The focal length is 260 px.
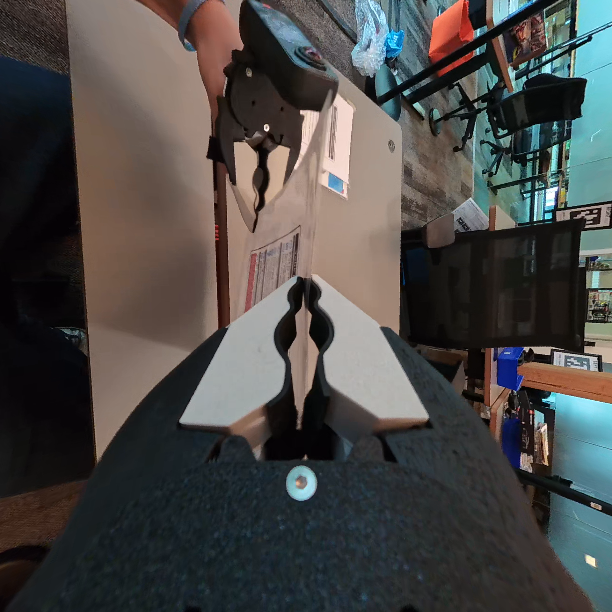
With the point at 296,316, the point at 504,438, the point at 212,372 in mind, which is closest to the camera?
the point at 212,372

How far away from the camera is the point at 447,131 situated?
281.4cm

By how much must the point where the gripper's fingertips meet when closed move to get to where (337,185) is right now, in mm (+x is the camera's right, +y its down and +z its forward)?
(73, -261, 436)

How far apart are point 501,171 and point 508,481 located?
20.134 feet

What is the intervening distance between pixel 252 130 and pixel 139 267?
219 mm

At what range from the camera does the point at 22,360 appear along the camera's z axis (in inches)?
14.46

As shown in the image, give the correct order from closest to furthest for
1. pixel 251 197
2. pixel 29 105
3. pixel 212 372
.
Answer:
1. pixel 212 372
2. pixel 251 197
3. pixel 29 105

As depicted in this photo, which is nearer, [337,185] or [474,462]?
[474,462]

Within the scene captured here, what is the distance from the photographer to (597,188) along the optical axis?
2713mm

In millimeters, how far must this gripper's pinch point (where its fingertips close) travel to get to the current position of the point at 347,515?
119

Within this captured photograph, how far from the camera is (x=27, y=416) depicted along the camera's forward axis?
349 millimetres

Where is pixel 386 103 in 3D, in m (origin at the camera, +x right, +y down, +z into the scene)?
(0.577, -1.446, 1.832)

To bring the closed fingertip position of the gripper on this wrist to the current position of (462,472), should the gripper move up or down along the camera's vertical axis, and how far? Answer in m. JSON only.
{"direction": "down", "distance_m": 0.051}

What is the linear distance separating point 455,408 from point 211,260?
0.390 meters

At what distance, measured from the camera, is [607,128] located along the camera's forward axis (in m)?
2.634

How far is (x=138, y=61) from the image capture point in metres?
0.323

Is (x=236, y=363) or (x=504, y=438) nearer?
(x=236, y=363)

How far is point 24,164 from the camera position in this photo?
34.5 cm

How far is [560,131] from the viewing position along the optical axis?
3105 mm

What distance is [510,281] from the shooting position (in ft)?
3.049

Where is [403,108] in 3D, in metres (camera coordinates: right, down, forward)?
(0.815, -1.647, 2.142)

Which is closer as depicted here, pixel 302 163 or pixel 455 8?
pixel 302 163

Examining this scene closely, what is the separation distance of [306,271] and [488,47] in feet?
8.244

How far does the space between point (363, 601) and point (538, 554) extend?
32 mm

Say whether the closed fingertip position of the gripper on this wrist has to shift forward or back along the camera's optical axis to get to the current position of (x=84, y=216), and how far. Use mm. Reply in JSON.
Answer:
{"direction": "forward", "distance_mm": 142}

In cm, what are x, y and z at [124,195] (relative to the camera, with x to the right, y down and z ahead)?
(-22.6, -13.7, 31.9)

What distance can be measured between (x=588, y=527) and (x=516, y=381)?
119.64 inches
